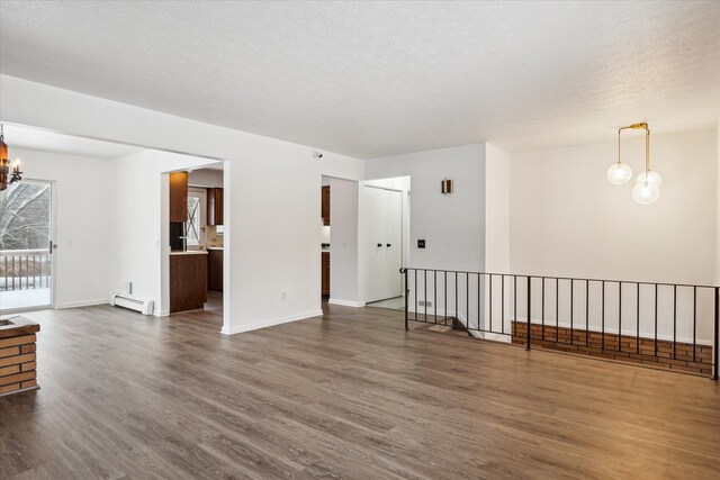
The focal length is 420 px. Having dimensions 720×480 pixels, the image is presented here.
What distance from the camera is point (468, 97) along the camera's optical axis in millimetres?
3943

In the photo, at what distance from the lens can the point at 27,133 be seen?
18.4ft

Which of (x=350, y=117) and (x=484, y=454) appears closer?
(x=484, y=454)

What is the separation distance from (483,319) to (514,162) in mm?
2638

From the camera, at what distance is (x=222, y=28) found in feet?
8.64

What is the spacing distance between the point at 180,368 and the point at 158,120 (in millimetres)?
2596

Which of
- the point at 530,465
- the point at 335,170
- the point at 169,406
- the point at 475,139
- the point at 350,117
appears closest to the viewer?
the point at 530,465

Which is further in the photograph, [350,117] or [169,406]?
[350,117]

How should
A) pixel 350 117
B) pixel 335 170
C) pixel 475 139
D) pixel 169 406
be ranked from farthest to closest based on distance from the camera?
pixel 335 170, pixel 475 139, pixel 350 117, pixel 169 406

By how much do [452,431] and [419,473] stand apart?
56cm

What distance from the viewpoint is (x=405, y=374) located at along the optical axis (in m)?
3.79

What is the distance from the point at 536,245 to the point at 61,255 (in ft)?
26.3

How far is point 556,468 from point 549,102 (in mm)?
3295

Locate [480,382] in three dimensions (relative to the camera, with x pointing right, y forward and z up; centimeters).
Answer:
(104, 358, -123)

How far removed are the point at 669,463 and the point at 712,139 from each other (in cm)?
468

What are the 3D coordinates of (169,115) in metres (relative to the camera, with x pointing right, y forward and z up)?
(-2.09, 4.56, 1.37)

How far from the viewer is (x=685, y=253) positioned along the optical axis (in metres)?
5.42

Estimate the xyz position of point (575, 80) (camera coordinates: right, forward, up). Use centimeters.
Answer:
(182, 352, 135)

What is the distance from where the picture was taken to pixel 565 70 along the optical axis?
10.8ft

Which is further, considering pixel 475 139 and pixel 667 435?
pixel 475 139

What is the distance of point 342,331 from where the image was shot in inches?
216

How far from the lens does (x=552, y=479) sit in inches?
84.7

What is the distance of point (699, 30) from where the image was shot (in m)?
2.64
